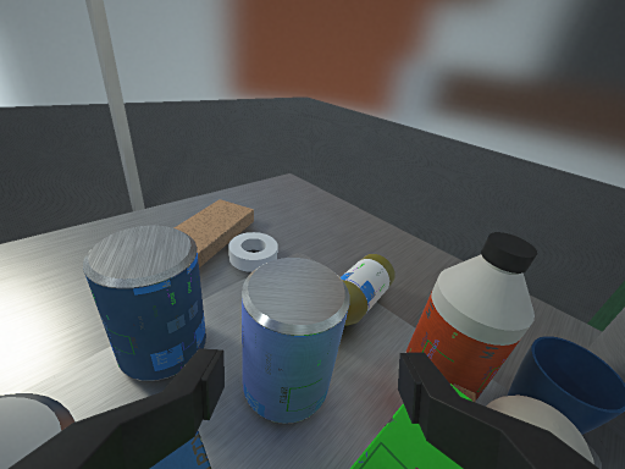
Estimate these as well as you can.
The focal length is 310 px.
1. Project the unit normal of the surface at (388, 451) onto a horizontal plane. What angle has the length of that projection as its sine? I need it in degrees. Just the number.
0
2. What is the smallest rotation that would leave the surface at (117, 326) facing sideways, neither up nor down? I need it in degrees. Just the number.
0
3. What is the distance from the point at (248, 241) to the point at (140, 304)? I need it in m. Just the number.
0.212
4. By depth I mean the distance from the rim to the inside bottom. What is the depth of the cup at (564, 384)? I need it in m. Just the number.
0.058
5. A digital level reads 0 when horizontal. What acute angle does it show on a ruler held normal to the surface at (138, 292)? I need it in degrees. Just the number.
2
